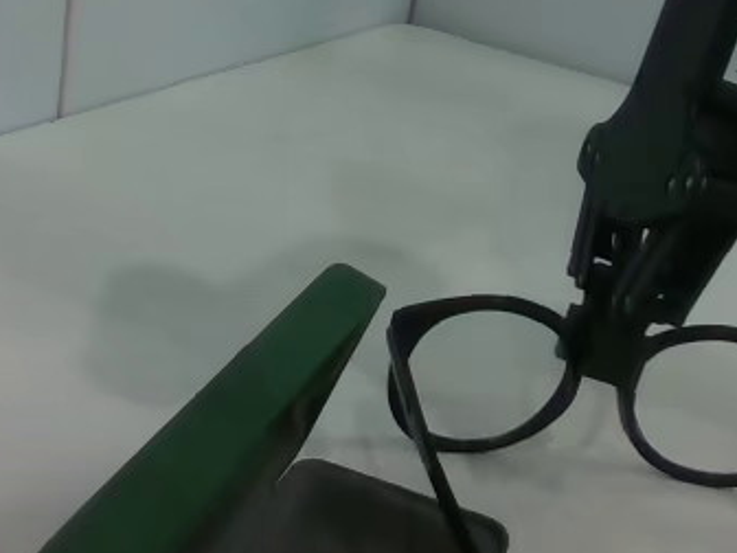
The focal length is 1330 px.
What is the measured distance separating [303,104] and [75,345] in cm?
31.9

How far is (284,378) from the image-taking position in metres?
0.30

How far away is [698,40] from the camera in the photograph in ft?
1.25

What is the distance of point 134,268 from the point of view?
51.6 cm

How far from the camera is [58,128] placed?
63.1 cm

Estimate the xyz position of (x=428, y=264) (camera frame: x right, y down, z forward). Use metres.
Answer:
(0.026, -0.005, 0.571)

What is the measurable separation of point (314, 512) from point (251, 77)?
43.3 cm

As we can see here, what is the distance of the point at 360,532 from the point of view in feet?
1.21

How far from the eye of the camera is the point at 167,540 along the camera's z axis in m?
0.23

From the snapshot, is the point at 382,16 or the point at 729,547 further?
the point at 382,16

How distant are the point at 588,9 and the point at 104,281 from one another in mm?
509

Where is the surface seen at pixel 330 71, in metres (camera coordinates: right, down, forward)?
(-0.023, -0.126, 0.812)

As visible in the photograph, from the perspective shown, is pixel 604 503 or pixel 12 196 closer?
pixel 604 503

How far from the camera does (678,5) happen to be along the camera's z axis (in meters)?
0.39

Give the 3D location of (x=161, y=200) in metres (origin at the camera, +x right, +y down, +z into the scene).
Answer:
(-0.091, -0.033, 0.582)

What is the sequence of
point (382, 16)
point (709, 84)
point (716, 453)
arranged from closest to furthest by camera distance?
point (709, 84), point (716, 453), point (382, 16)

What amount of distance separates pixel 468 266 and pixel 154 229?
13.5 cm

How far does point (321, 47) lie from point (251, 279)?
0.36 metres

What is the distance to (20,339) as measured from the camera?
0.45 m

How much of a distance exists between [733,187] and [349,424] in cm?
14.4

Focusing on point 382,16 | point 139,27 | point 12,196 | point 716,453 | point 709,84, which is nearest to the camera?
point 709,84

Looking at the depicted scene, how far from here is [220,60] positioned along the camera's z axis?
75.3cm

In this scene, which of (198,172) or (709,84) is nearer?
(709,84)
